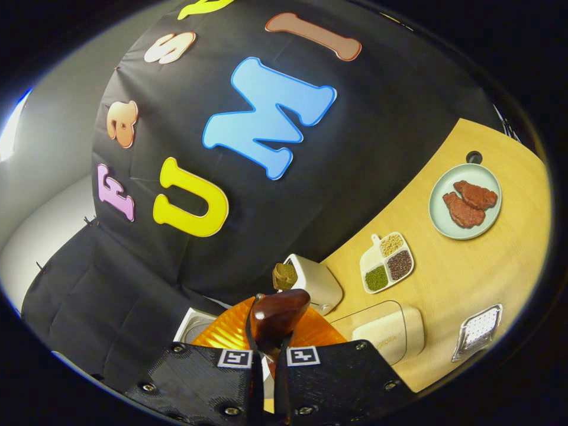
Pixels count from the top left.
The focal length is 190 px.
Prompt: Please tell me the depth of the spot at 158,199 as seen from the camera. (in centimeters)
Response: 61.9 centimeters, roughly.

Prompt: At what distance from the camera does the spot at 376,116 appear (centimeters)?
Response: I'd estimate 40.0 centimeters.

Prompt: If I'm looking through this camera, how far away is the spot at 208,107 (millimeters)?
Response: I'd estimate 438 millimeters.

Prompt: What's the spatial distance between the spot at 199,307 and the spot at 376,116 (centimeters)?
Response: Close to 118.0 centimeters.

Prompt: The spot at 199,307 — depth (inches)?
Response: 32.4 inches.

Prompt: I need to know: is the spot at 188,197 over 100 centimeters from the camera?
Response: No

